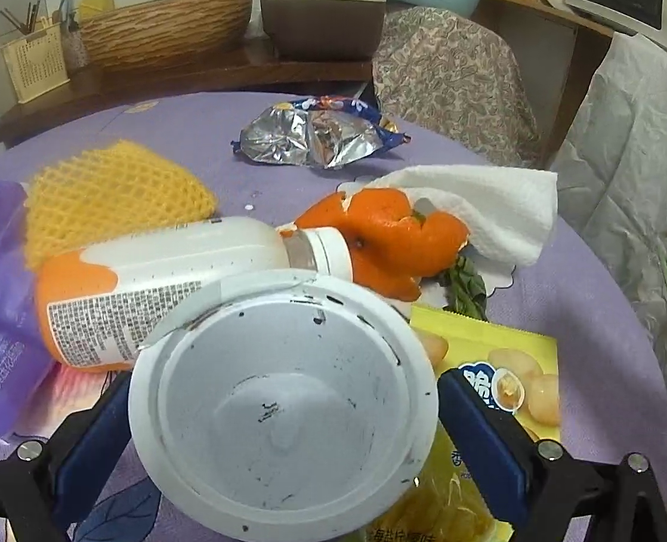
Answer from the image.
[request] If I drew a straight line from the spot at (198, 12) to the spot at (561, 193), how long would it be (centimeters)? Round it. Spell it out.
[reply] Eighty-three centimetres
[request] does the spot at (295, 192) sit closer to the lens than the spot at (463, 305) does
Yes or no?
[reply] No
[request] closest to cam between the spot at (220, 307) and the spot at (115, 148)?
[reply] The spot at (220, 307)
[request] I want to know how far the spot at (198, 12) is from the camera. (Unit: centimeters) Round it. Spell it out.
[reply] Fifty centimetres
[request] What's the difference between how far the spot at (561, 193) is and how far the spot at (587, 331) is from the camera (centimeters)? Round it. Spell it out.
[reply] Fifty-one centimetres
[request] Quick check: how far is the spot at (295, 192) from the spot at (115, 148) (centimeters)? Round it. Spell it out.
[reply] Fourteen centimetres
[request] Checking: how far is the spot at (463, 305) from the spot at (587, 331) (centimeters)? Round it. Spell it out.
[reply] Ten centimetres
